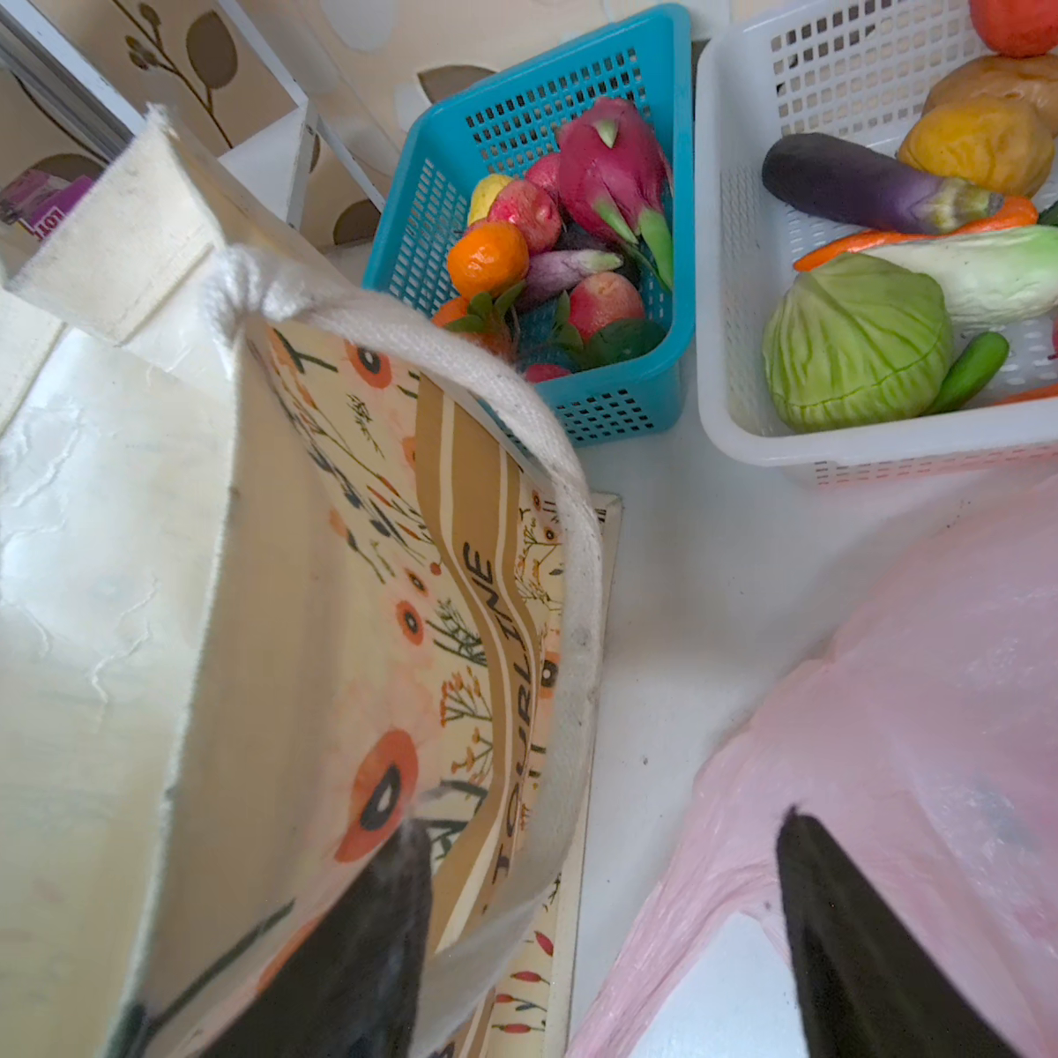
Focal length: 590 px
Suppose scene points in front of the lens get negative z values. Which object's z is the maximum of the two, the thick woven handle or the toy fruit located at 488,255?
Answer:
the thick woven handle
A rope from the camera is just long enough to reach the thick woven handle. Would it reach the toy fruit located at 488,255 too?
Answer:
no
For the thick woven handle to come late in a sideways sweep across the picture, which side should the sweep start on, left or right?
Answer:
right
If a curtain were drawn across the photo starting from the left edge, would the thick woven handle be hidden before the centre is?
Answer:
yes
